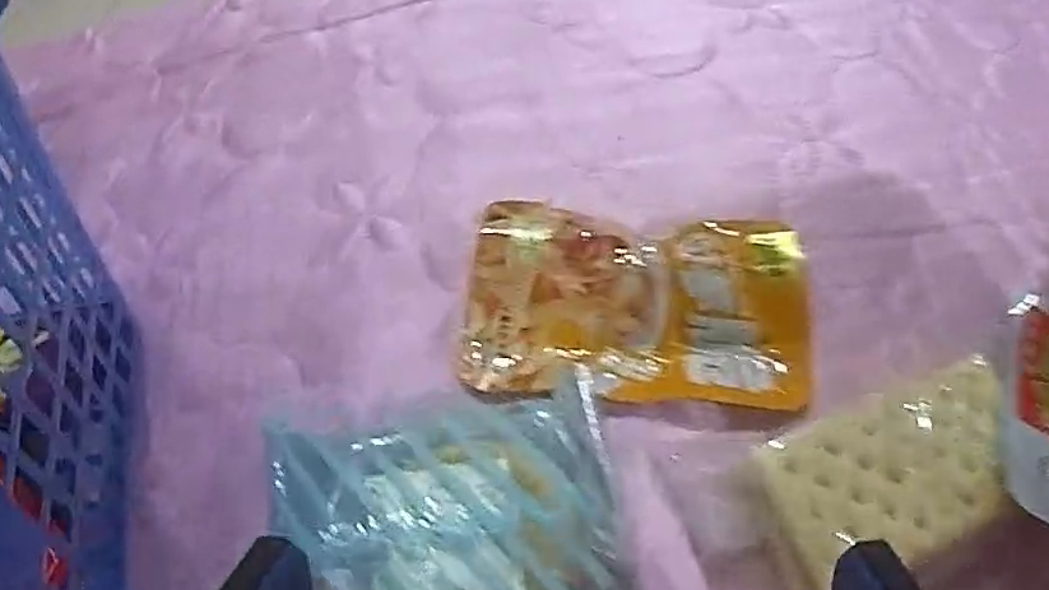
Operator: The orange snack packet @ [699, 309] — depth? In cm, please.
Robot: 20.3 centimetres.
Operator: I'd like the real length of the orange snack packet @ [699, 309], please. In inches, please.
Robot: 3.6 inches.
